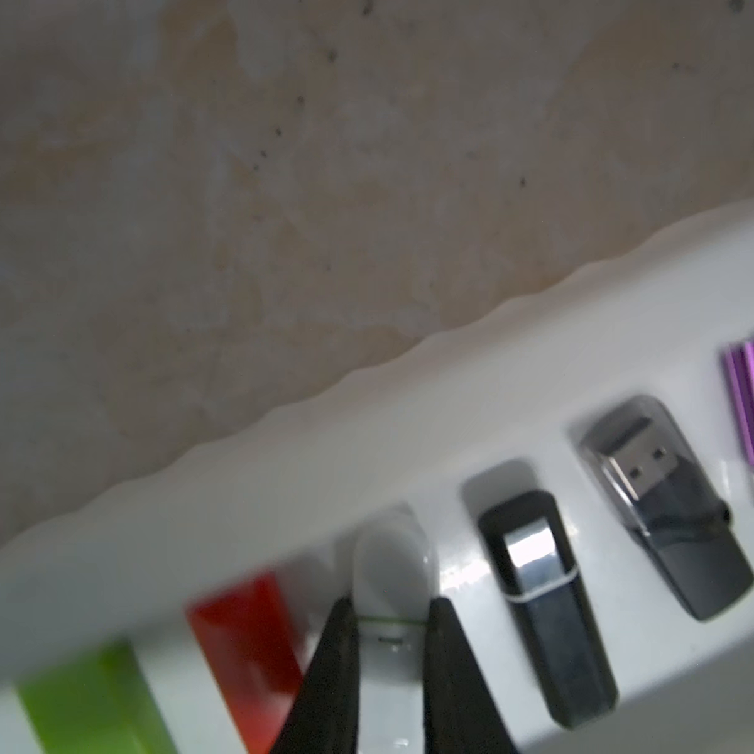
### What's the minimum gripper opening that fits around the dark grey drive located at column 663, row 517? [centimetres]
Close to 2.0 centimetres.

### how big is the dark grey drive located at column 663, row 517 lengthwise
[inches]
My estimate is 2.0 inches.

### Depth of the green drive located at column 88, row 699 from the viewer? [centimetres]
I'd estimate 8.6 centimetres.

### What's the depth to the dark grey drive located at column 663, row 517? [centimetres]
It's about 9.1 centimetres away.

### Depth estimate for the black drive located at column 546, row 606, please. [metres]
The camera is 0.090 metres from the black drive located at column 546, row 606.

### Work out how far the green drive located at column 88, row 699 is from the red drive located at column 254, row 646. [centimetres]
They're about 3.3 centimetres apart.

